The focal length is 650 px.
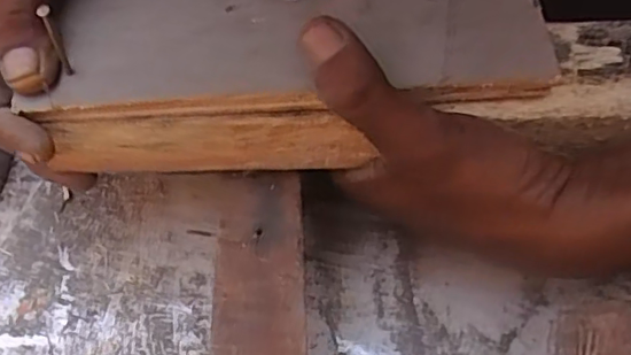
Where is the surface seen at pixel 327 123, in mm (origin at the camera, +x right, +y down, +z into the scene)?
(4, -21, 256)

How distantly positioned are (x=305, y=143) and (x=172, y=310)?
0.402ft

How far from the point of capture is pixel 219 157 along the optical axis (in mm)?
273

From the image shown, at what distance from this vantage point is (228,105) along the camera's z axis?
0.813ft

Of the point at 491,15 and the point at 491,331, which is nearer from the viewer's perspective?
the point at 491,15

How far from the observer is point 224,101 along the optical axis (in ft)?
0.807

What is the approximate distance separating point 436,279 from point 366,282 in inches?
1.44

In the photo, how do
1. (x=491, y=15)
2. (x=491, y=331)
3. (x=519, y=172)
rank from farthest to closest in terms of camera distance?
(x=491, y=331) > (x=491, y=15) > (x=519, y=172)

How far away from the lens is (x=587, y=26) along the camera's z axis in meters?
0.288

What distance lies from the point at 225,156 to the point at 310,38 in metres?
0.066

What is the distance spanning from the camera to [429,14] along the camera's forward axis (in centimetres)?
26.7

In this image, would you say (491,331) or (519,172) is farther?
(491,331)

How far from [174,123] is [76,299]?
0.131m

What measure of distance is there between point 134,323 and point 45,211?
0.277 feet

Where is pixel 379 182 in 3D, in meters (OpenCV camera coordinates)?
(0.025, 0.002, 0.268)

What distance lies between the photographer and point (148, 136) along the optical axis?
257 mm

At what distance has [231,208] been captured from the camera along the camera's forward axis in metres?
0.288

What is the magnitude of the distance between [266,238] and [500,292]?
0.450 ft

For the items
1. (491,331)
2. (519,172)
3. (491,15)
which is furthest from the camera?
(491,331)

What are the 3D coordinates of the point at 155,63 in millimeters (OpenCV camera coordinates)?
(-63, -44, 251)

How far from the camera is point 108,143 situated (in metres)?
0.259

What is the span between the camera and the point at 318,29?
23.3 centimetres

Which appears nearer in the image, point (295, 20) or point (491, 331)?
point (295, 20)
